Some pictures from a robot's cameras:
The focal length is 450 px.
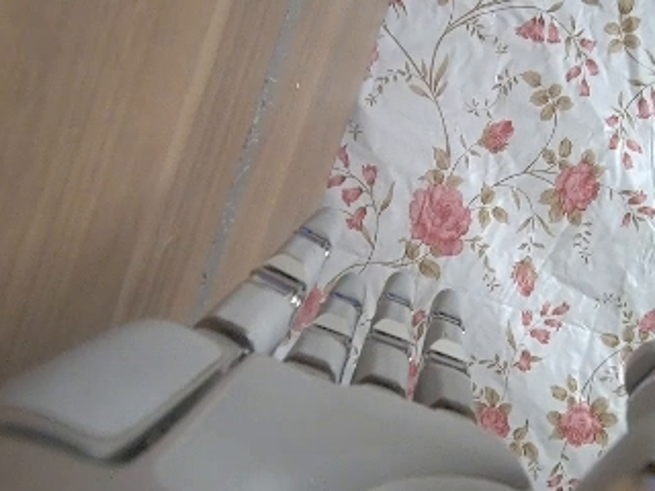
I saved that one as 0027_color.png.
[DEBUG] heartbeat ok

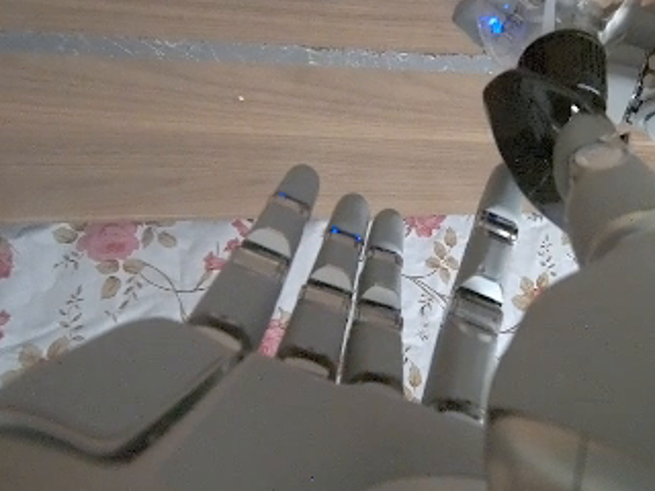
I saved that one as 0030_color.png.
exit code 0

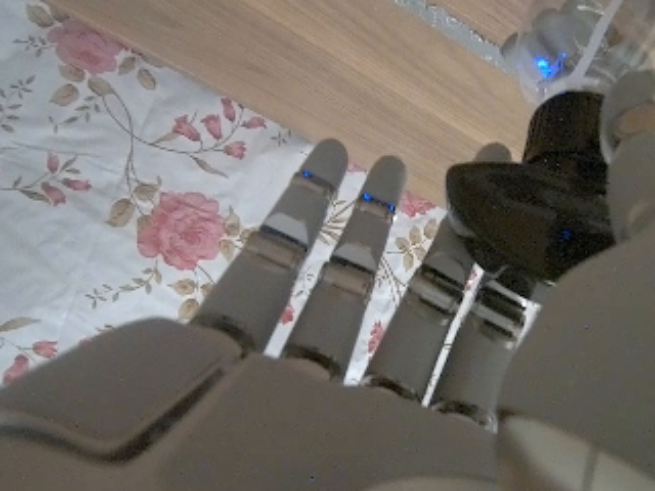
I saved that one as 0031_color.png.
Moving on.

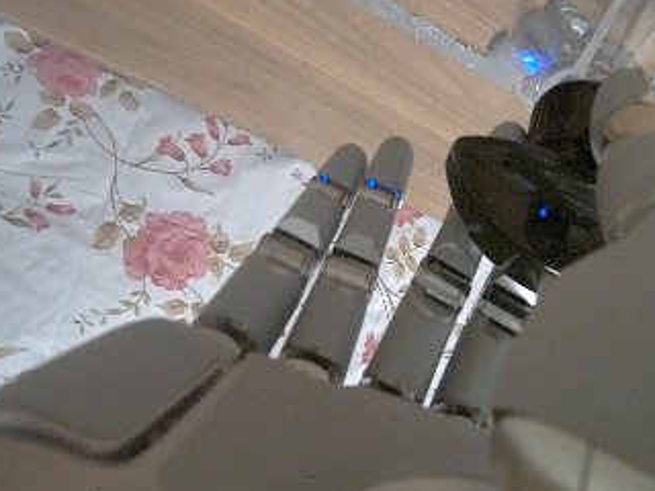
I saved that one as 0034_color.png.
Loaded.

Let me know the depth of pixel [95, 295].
Around 50.7 centimetres.
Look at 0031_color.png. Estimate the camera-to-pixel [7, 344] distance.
Around 49.3 centimetres.
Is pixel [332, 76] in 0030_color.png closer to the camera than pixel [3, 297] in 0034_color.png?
Yes.
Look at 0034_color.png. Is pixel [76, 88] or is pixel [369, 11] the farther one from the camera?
Pixel [76, 88].
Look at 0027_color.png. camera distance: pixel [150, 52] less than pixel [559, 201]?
Yes.
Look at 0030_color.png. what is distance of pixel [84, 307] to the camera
Around 56.5 centimetres.
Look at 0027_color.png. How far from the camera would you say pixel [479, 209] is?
Around 54.9 centimetres.
